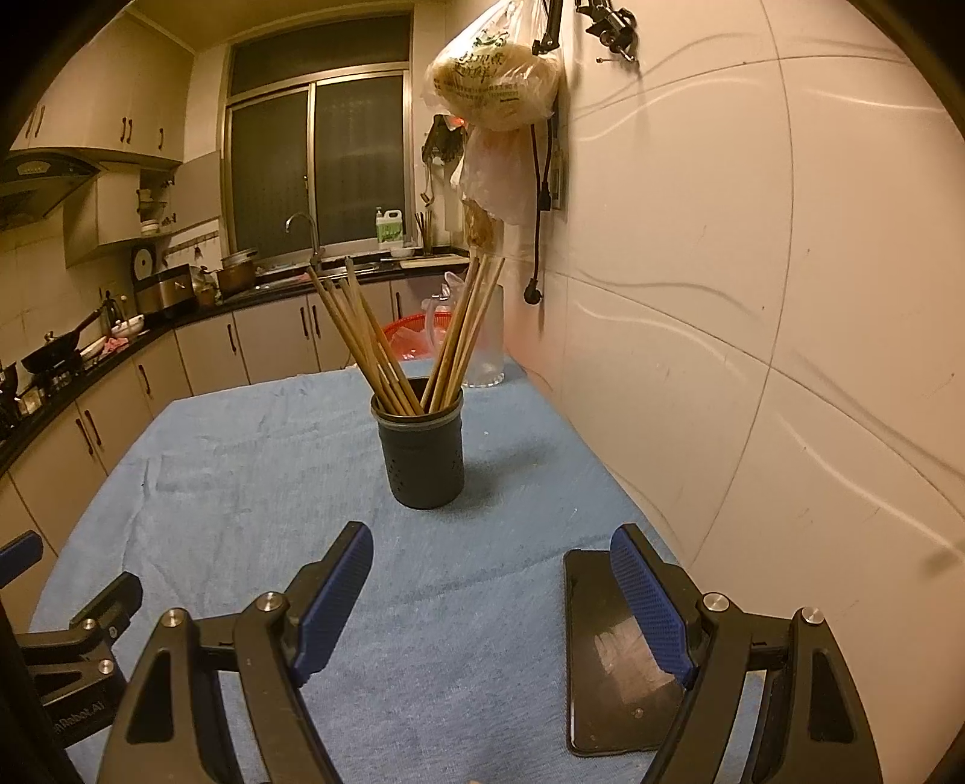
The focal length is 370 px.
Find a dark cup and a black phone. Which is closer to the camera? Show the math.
Dark cup: pixel (420, 447), depth ≈ 30.0 cm
Black phone: pixel (621, 701), depth ≈ 16.8 cm
Compare the depths: 16.8 < 30.0
Answer: black phone
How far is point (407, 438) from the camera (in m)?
0.294
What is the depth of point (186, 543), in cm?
27.0
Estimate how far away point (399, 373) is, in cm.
33.1
